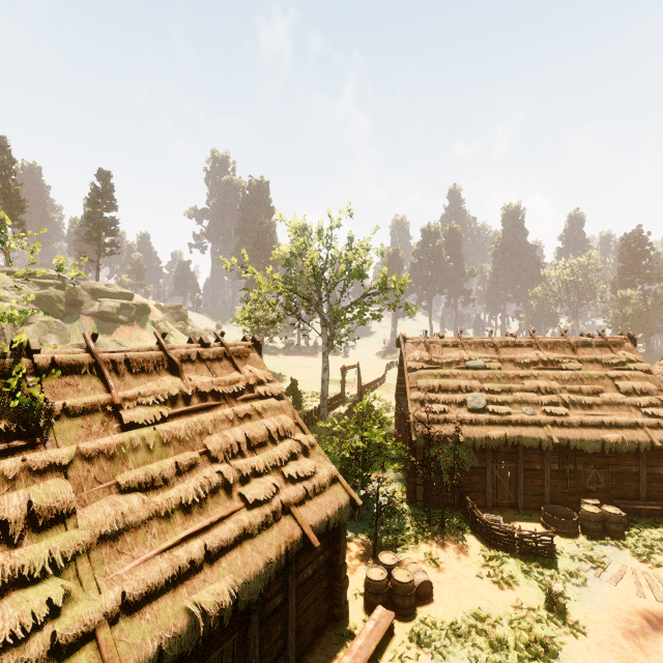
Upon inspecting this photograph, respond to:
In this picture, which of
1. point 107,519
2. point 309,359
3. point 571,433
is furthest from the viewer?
point 309,359

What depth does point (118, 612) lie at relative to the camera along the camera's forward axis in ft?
16.9

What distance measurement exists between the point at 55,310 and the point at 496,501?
45.2 metres

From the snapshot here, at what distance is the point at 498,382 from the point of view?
55.7 feet

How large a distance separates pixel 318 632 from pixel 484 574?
19.6ft

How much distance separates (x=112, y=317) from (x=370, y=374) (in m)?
36.2

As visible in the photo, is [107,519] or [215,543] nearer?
[107,519]

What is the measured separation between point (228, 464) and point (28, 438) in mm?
3825

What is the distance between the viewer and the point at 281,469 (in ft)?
29.3

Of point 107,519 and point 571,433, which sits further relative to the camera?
point 571,433

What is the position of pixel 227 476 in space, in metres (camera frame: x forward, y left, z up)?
(7.61, 2.39, -3.32)

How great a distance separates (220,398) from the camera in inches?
372

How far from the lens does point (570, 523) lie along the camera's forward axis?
43.4 ft

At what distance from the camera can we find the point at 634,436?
571 inches

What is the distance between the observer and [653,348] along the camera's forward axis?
65.4 m

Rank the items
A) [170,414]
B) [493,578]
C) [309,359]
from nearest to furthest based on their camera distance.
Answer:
[170,414] → [493,578] → [309,359]

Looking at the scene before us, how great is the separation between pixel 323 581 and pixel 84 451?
7063 millimetres

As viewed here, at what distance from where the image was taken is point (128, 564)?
221 inches

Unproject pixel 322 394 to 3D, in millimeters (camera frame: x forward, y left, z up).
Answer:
(26141, 694, -4942)

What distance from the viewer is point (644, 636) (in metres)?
9.02

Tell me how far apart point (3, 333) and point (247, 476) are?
121ft

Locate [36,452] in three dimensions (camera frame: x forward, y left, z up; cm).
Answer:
(601, 534, -219)

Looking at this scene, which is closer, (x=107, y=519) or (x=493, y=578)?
(x=107, y=519)
